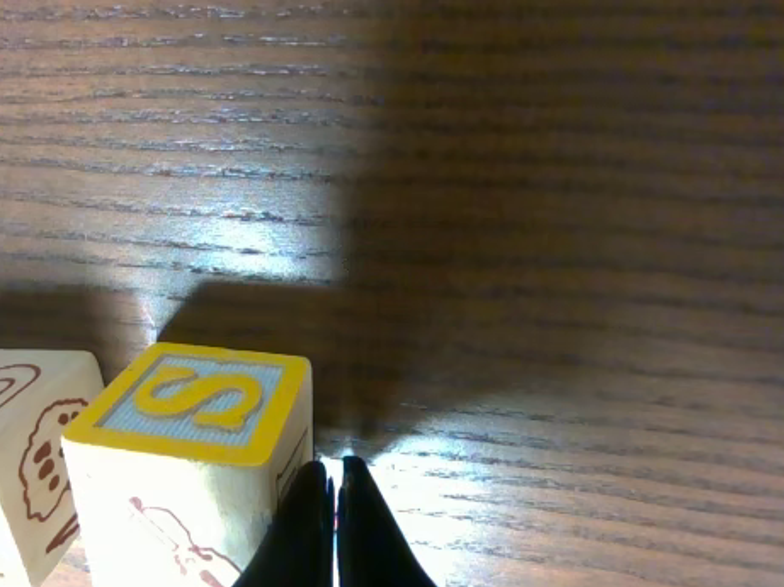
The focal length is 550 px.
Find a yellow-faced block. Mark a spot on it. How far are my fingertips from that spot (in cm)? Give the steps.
Where the fingertips would meet: pixel (323, 506), depth ≈ 9.5 cm
Yellow-faced block: pixel (187, 444), depth ≈ 7.5 cm
Ahead = object depth − fingertip depth = 7.5 − 9.5 = -2.0 cm
Right of the fingertips ≈ -1.9 cm
Down from the fingertips ≈ -1.6 cm
Distance = √(ahead² + right² + down²) = √((-2.0)² + (-1.9)² + (-1.6)²) = 3.2 cm
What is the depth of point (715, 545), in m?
0.10
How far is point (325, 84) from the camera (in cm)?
7.8
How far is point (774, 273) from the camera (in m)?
0.08
